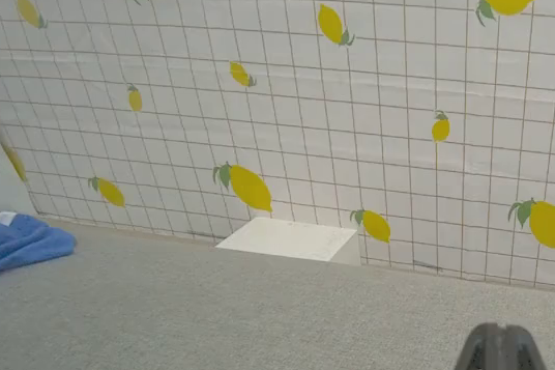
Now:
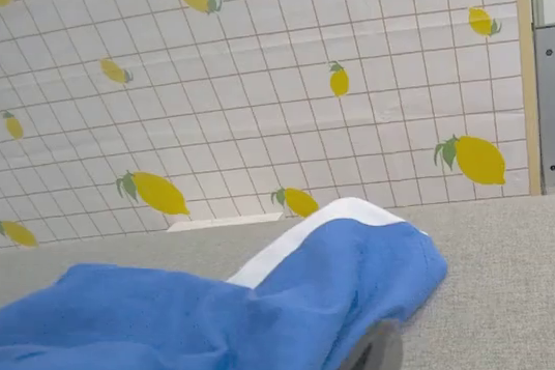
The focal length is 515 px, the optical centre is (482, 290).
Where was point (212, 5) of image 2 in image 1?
[345, 39]
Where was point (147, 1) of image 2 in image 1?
[287, 22]
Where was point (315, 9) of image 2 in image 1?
[436, 63]
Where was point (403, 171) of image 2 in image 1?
[477, 219]
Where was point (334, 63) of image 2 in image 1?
[441, 113]
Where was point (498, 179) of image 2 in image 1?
out of view
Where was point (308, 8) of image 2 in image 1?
[429, 60]
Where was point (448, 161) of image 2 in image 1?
[521, 219]
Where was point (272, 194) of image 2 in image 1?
[352, 212]
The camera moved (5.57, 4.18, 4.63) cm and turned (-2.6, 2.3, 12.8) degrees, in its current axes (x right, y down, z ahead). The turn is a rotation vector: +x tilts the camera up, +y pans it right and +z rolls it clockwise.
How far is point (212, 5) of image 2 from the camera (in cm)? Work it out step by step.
Match in image 1: (345, 39)
Lens distortion: too large to triangulate
Estimated depth ≈ 73.5 cm
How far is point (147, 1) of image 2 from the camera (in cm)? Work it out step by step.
Match in image 1: (287, 22)
Lens distortion: too large to triangulate
Estimated depth ≈ 73.2 cm
